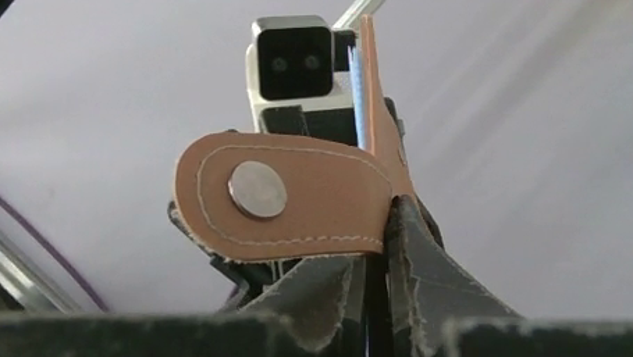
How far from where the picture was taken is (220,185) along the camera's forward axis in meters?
0.100

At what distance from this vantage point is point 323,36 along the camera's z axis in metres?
0.325

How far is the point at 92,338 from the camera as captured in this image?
0.036 metres

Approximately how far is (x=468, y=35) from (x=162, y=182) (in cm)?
40.6

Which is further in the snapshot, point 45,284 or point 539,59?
point 45,284

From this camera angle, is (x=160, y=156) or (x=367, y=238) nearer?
(x=367, y=238)

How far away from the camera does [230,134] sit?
10.2cm

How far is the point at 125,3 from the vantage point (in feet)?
2.436

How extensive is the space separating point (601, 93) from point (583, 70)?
1.34 inches

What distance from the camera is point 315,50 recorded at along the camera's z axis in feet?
1.074

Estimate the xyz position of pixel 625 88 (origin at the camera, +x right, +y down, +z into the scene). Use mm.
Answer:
(353, -103, 645)

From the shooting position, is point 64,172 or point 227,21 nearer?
point 227,21

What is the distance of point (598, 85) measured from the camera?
651mm

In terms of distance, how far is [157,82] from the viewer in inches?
29.29

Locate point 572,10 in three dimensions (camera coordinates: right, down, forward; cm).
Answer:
(29.4, -19.3, 65.0)

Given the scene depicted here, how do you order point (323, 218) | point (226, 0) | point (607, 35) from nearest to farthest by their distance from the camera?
1. point (323, 218)
2. point (607, 35)
3. point (226, 0)

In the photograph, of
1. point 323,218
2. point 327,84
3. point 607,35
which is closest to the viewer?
point 323,218

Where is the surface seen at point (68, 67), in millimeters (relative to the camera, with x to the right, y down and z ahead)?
(-300, -138, 766)

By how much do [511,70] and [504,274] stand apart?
0.239m

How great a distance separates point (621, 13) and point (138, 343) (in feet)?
2.392

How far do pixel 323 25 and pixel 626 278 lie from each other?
52.7cm

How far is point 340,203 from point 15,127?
30.55 inches

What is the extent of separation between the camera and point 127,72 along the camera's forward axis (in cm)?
75.1
